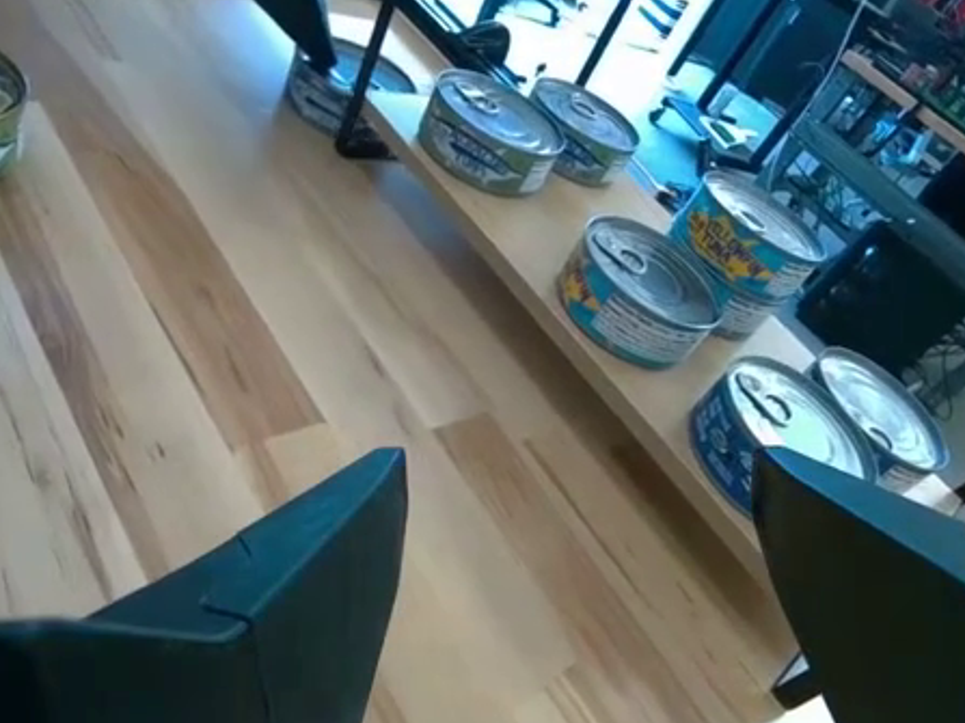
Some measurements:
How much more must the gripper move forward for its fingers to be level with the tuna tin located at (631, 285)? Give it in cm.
24.1 cm forward.
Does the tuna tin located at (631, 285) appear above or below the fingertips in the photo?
In the photo, the tuna tin located at (631, 285) is above the fingertips.
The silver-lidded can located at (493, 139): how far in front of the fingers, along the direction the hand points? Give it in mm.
315 mm from the fingertips.
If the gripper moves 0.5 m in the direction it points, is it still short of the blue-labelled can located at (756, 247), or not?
no
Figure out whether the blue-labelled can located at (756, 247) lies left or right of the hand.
Right, I think.
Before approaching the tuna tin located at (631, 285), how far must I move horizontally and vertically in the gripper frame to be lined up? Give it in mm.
To line the gripper up with the tuna tin located at (631, 285) in its own frame, it should move 42 mm right and 34 mm down.
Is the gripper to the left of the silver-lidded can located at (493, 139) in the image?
no
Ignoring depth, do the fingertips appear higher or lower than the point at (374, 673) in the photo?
The fingertips are higher in the photo.
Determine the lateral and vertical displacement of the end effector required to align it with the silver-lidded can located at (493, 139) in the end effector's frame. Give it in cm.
It's 2.8 cm left and 3.1 cm up in the gripper's frame.
